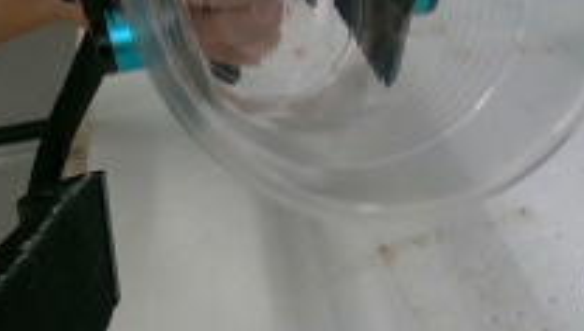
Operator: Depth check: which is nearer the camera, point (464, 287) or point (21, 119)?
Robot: Point (464, 287)
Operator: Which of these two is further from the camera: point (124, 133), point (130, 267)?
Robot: Point (124, 133)
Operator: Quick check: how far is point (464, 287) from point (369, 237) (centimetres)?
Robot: 5.0 centimeters
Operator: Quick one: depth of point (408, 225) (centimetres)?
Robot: 29.0 centimeters
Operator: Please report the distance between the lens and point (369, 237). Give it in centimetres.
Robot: 28.7 centimeters
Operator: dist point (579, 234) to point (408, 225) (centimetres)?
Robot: 7.6 centimeters
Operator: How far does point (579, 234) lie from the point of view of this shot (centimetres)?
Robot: 27.3 centimeters
